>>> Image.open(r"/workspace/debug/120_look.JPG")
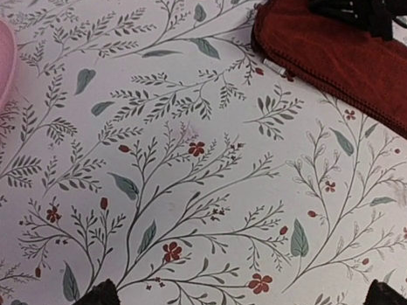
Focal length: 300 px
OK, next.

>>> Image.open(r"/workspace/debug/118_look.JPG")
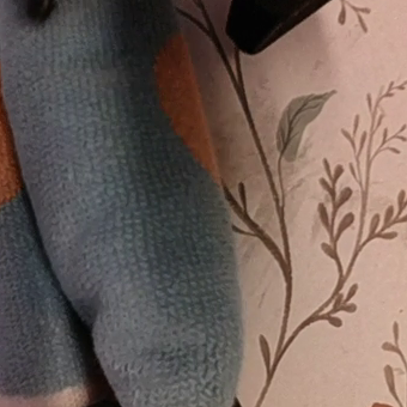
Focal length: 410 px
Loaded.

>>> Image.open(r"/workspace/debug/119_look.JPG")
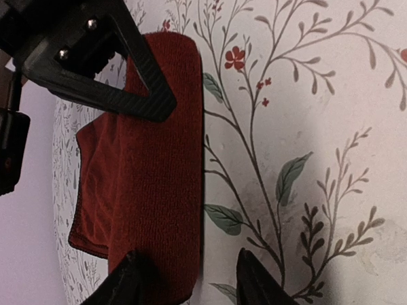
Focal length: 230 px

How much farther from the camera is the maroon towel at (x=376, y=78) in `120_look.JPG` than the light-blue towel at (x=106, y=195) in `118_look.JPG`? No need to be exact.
248 mm
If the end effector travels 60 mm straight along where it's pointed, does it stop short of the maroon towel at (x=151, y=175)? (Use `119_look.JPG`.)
no
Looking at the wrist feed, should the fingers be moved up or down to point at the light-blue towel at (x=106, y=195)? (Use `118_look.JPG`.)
up
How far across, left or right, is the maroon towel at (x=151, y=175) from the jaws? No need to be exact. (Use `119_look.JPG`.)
left 19 mm
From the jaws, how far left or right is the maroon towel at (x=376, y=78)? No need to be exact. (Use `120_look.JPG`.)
right 157 mm
